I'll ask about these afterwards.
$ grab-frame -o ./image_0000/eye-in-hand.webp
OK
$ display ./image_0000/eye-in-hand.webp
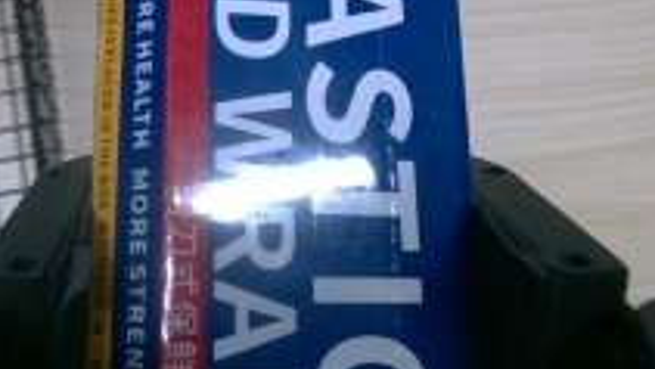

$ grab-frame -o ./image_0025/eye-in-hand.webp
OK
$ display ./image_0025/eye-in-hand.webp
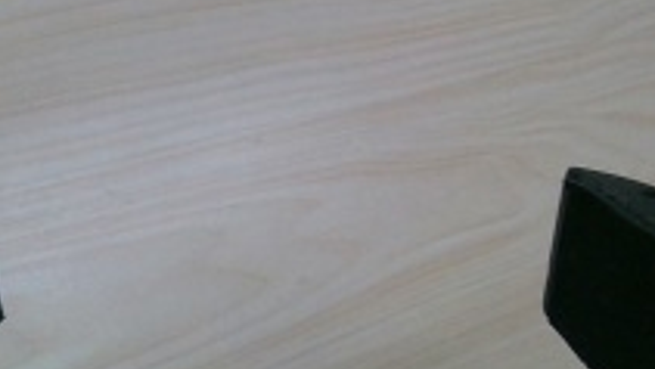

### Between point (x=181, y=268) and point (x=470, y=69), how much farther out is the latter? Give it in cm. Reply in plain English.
The difference in camera distance, point (x=470, y=69) minus point (x=181, y=268), is 6.9 centimeters.

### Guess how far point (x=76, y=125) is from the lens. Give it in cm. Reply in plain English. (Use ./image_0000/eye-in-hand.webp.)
The distance from the camera to point (x=76, y=125) is 25.5 centimeters.

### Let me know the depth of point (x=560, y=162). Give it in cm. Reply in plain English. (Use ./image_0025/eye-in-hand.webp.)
The estimated depth of point (x=560, y=162) from the camera is 30.5 centimeters.

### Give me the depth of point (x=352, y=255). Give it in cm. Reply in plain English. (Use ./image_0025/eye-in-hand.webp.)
In camera coordinates, point (x=352, y=255) has a depth of 25.8 centimeters.

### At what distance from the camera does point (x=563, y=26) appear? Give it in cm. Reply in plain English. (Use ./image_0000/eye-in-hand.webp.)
Point (x=563, y=26) has a depth from the camera of 31.1 centimeters.

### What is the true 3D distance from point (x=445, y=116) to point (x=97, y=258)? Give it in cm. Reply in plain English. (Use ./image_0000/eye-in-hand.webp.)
The distance from point (x=445, y=116) to point (x=97, y=258) is 5.1 centimeters.

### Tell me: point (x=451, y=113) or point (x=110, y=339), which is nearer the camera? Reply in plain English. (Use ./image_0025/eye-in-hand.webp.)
Measured from the camera, the closer of point (x=451, y=113) and point (x=110, y=339) is point (x=110, y=339).

